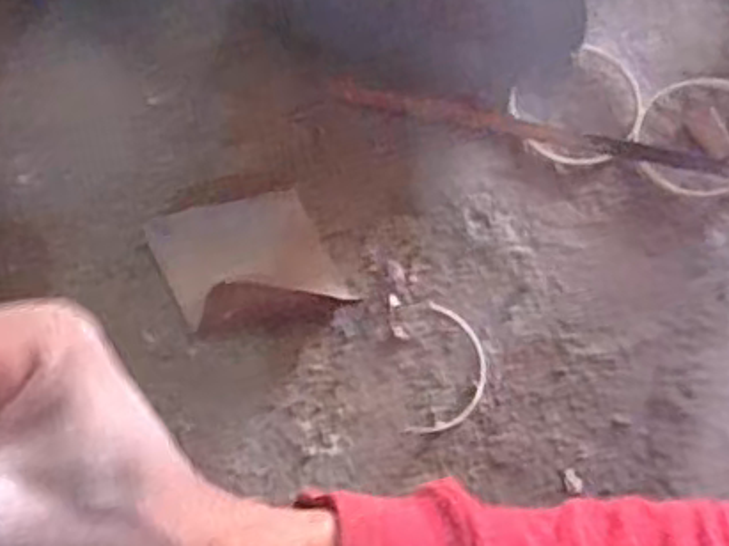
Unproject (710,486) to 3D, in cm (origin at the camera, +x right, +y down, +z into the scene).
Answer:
(20.5, 12.7, 61.0)

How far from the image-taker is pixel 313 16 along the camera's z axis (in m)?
0.677

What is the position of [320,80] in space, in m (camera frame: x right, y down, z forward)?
(-0.030, -0.129, 0.683)

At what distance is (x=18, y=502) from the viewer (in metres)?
0.241

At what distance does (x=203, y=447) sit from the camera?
63.3 cm

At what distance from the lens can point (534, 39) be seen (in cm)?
70.9

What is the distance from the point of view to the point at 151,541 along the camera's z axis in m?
0.252

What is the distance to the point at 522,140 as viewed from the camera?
71.5cm

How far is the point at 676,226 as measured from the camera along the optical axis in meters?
0.698

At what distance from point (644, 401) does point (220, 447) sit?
268mm

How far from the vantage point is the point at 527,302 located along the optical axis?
67.6 centimetres

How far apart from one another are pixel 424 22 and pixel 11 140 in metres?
0.291

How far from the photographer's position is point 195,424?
63.8 cm

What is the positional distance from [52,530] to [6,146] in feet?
1.614

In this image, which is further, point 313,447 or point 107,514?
point 313,447

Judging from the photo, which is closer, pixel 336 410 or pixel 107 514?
pixel 107 514

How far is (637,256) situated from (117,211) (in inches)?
13.67

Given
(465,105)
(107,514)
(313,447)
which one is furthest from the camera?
(465,105)

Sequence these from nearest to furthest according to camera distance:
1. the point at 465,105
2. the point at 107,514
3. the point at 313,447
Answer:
the point at 107,514
the point at 313,447
the point at 465,105

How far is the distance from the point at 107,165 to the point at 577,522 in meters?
0.450

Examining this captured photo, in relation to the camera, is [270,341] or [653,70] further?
[653,70]

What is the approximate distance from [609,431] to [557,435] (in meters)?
0.032

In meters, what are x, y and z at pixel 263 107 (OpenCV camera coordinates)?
(-0.067, -0.110, 0.678)
